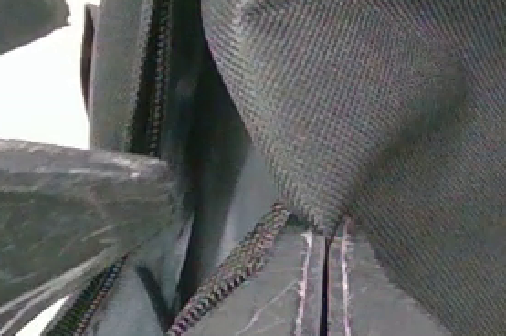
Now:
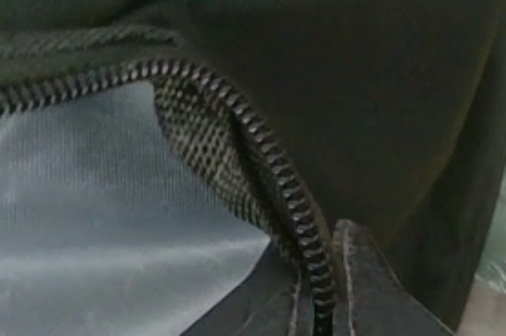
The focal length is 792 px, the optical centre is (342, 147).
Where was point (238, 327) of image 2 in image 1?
on the gripper
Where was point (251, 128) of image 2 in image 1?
moved
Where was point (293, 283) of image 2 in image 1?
on the gripper
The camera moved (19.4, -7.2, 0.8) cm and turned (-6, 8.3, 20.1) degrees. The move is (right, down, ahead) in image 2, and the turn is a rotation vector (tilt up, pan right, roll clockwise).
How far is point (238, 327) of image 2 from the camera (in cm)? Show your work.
Same point in image 1: it moves with the camera, so can't triangulate
Depth ≈ 9.1 cm
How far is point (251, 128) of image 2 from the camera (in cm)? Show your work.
Same point in image 1: it moved, so can't triangulate
Depth ≈ 11.3 cm
